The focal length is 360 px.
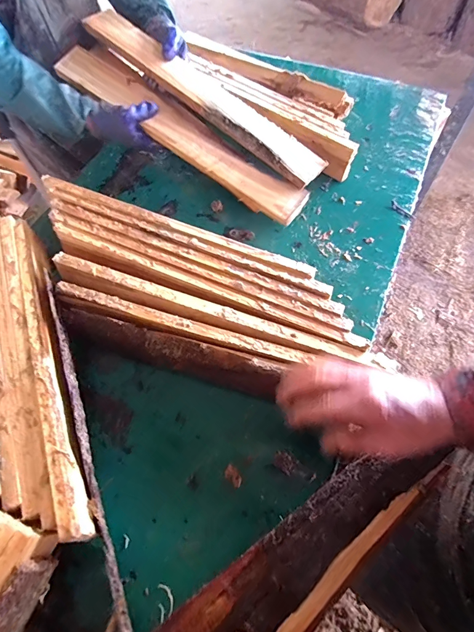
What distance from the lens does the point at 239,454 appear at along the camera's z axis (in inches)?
19.03

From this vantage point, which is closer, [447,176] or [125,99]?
[125,99]

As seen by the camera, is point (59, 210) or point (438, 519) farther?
point (59, 210)

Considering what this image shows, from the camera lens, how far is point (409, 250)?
1651 millimetres

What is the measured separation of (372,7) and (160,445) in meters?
2.791

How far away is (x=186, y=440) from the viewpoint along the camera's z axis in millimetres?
496

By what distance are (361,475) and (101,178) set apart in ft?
2.346

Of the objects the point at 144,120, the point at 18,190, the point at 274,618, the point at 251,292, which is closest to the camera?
the point at 274,618

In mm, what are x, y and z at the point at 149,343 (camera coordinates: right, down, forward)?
(-122, 38, 499)

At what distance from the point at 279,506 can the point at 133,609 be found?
195 mm

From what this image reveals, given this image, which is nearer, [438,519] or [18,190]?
[438,519]

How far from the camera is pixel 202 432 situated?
50.1cm

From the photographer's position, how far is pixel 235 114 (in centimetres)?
67.2

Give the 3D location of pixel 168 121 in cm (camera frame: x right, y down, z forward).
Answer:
(-13.0, -36.9, 68.2)

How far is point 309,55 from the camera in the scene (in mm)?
2200

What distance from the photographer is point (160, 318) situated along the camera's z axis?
496mm

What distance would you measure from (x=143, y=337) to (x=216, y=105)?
1.548 feet

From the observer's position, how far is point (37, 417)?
1.430 feet

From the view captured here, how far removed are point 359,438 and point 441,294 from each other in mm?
1448

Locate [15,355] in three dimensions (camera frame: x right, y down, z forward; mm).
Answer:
(-294, 52, 476)

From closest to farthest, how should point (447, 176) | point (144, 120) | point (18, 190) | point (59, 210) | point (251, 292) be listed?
point (251, 292) < point (59, 210) < point (144, 120) < point (18, 190) < point (447, 176)

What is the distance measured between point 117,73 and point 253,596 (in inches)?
34.11

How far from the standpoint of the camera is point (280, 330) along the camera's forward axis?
0.485 m
